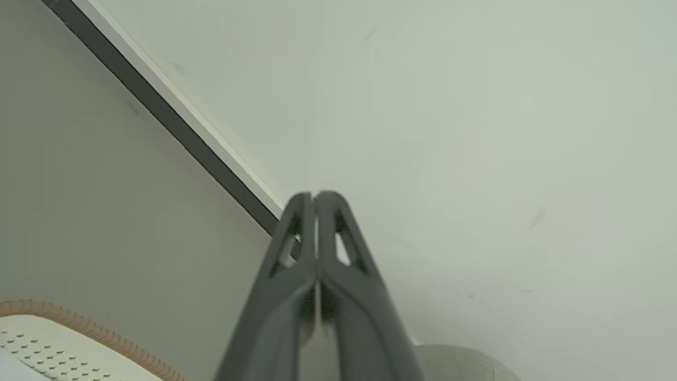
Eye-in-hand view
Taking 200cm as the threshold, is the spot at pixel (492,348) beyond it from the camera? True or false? False.
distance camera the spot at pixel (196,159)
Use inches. 28.9in.
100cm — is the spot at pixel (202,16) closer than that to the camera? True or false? True.
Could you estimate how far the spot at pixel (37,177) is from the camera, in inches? 19.6in.
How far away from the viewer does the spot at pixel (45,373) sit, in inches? 14.3in.
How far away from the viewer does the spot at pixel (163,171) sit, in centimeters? 66.4cm.
